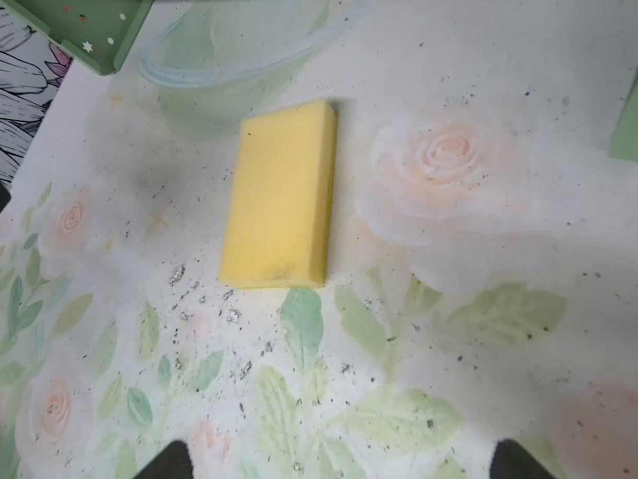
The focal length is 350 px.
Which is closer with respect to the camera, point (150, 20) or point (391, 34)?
point (391, 34)

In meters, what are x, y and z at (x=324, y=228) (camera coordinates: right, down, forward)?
(0.004, -0.005, 0.222)

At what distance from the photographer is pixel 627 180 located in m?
0.156

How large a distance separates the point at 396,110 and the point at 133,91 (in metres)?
0.313

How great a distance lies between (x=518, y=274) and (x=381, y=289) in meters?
0.072

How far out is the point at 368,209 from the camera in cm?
22.1

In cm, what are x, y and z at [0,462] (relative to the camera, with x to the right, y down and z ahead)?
(-29.1, 19.1, 32.9)

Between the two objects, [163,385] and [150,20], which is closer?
[163,385]

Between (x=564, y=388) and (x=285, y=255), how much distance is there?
0.508 feet

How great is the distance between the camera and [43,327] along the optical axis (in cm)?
35.6

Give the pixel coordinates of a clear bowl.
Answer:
(230,66)

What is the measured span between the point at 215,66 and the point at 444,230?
0.270 metres

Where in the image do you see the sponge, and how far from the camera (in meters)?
(282, 193), 0.230 meters

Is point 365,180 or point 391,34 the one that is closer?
point 365,180

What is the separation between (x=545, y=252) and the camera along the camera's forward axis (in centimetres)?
16.4

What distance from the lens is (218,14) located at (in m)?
0.368

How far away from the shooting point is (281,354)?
8.65 inches

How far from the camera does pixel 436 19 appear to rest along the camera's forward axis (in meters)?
0.238

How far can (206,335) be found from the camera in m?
0.254
